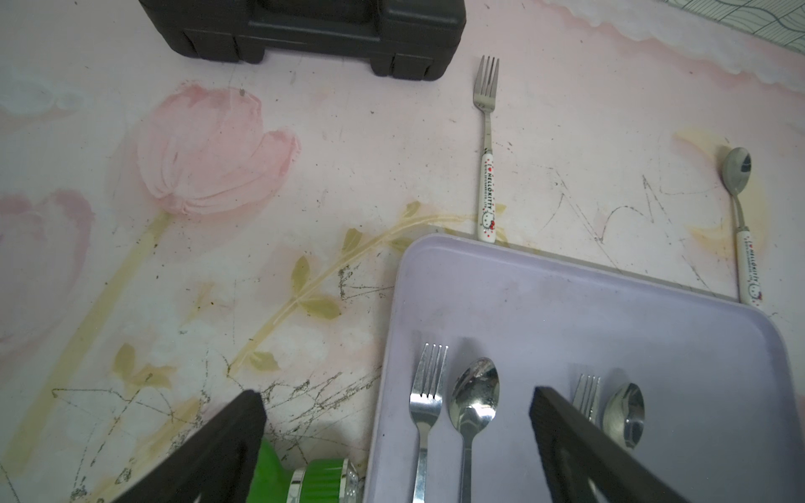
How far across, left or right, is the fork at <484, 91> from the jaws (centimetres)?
right by 8.9
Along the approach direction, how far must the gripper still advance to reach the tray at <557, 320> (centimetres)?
12.5
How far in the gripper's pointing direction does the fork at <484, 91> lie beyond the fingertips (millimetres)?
261
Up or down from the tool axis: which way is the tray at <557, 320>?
down
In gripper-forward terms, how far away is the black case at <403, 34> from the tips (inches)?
8.0
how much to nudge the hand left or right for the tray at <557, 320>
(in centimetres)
right by 13.6
